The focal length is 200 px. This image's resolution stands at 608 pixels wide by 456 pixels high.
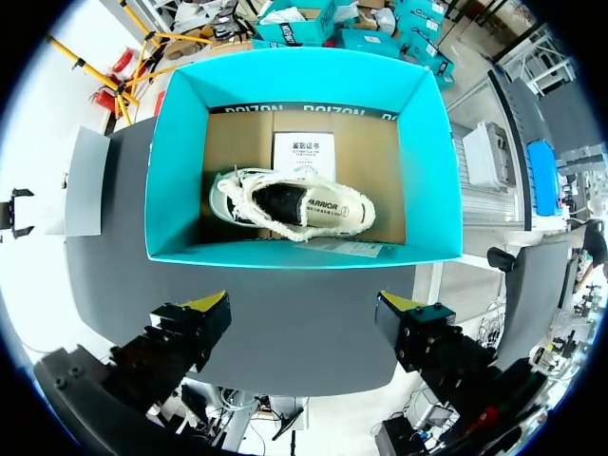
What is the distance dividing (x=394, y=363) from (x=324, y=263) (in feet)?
1.258

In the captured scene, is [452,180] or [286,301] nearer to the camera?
[452,180]

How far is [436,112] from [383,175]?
157mm

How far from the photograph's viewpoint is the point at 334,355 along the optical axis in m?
0.353

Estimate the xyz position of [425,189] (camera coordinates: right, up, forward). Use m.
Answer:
(0.192, 0.059, 0.275)

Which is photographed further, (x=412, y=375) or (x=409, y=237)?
(x=412, y=375)

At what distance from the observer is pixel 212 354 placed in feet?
1.151

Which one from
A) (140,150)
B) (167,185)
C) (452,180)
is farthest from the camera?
(140,150)

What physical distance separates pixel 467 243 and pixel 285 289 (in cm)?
135.7

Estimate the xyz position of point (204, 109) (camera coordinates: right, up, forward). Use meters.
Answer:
(-0.197, 0.230, 0.309)

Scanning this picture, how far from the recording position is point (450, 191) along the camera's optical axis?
0.699 ft

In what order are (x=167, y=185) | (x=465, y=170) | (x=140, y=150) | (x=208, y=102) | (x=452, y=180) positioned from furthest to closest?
1. (x=465, y=170)
2. (x=140, y=150)
3. (x=208, y=102)
4. (x=167, y=185)
5. (x=452, y=180)

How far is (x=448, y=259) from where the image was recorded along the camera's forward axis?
0.632ft

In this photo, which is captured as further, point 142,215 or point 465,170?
point 465,170

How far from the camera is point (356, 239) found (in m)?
0.336

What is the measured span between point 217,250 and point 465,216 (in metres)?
1.446

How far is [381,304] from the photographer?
4.28 inches

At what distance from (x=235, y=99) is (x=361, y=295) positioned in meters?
0.434

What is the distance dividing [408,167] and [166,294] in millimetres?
560

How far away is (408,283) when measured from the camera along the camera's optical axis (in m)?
0.350

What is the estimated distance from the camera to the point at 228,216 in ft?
0.961

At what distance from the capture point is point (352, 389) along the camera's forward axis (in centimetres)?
35.7

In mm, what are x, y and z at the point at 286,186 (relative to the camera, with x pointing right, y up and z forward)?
(-26, 55, 274)
